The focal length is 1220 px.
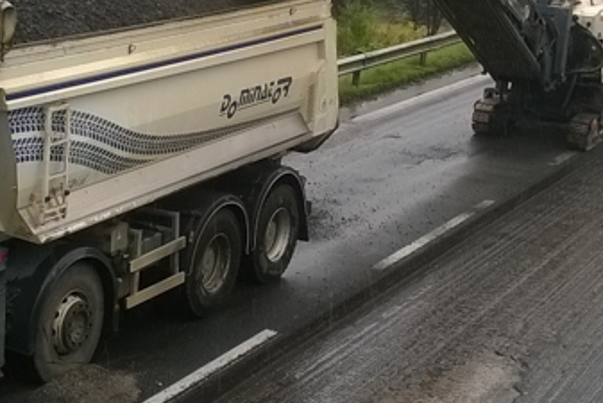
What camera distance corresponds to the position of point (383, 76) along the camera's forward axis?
784 inches

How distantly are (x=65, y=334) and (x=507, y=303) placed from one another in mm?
4152

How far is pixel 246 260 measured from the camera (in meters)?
10.3

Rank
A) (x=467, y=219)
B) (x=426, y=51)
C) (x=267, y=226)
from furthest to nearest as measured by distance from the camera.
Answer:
(x=426, y=51) → (x=467, y=219) → (x=267, y=226)

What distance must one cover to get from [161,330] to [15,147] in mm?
2704

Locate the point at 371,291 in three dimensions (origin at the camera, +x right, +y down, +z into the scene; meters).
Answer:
(0.59, 0.77, 10.64)

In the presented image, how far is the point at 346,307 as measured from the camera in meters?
10.2

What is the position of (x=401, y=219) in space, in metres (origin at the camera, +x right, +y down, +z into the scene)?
(1.01, 0.18, 12.61)

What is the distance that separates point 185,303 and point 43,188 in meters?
2.37

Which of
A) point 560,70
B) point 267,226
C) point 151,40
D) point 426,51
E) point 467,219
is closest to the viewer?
point 151,40

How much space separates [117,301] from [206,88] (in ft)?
5.66

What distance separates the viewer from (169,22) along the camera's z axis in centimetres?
857

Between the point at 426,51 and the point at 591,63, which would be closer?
the point at 591,63

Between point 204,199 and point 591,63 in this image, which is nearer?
point 204,199

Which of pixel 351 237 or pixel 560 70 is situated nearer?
pixel 351 237

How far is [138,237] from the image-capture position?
8784 millimetres

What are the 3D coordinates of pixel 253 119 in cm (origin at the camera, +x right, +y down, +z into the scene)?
(-39, -67, 995)

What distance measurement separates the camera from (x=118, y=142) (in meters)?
8.22

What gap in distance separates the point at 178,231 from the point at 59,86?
82.1 inches

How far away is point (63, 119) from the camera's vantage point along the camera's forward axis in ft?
24.8

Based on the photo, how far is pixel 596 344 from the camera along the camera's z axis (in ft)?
32.5

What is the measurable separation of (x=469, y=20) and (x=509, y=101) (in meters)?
2.03

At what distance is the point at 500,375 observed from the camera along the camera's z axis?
917cm
